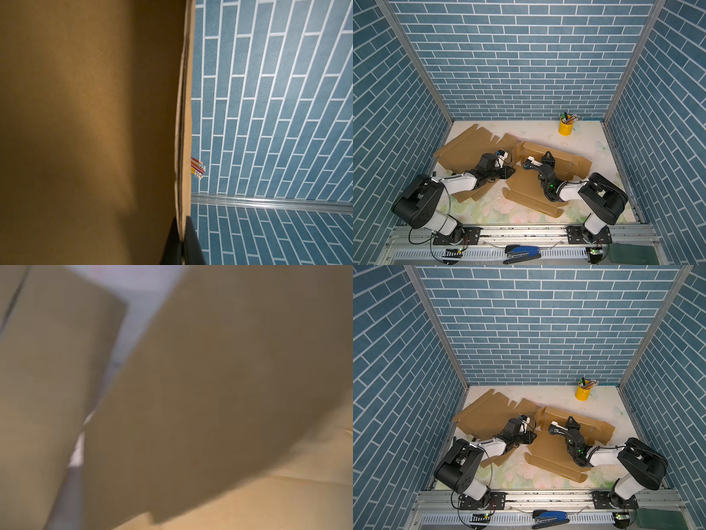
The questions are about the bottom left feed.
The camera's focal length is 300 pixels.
Query: Which has the lower depth value, point (x=62, y=383) or point (x=24, y=494)? Answer in JSON.
Result: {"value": "point (x=24, y=494)"}
Query: camera to point (x=52, y=511) distance pls
In centimeters, please. Answer in JSON.
Result: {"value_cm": 12.1}
Query: distance from camera to point (x=270, y=509)? In centimeters, please. Answer in JSON.
Result: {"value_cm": 19.3}
Query: Are the camera and point (x=19, y=398) separated by more than 8 centimetres? Answer in JSON.
Result: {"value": true}
Query: Of point (x=98, y=354) and point (x=36, y=437), which one is farther from the camera? Answer in JSON.
Result: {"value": "point (x=98, y=354)"}
Query: Tell me how far it is between point (x=270, y=509) and point (x=52, y=511). In centimeters, please. Answer in JSON.
Result: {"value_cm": 14.1}
